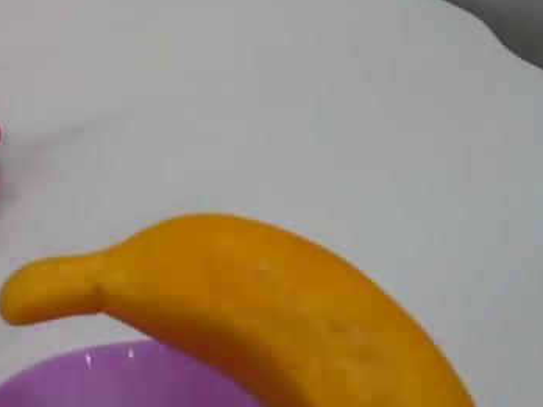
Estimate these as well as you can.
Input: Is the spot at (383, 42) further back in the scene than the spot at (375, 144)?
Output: yes
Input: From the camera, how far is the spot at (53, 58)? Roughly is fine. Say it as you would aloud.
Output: fifty-three centimetres
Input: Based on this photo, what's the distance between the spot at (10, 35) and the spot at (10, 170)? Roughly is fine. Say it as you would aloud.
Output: thirteen centimetres
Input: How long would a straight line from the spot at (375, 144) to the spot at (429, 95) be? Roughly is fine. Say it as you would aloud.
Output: seven centimetres
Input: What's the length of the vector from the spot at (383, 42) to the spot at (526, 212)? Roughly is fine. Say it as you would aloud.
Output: seventeen centimetres
